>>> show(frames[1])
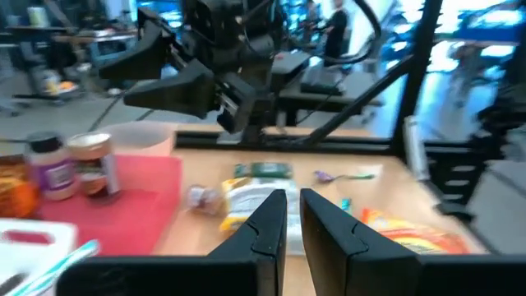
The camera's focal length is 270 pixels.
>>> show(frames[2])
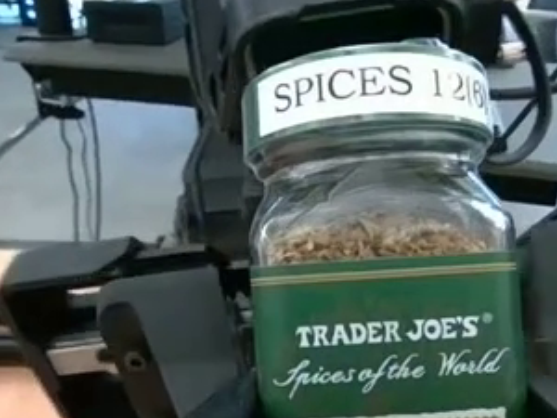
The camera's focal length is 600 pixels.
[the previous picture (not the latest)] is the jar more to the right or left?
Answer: left
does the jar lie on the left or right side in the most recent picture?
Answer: right
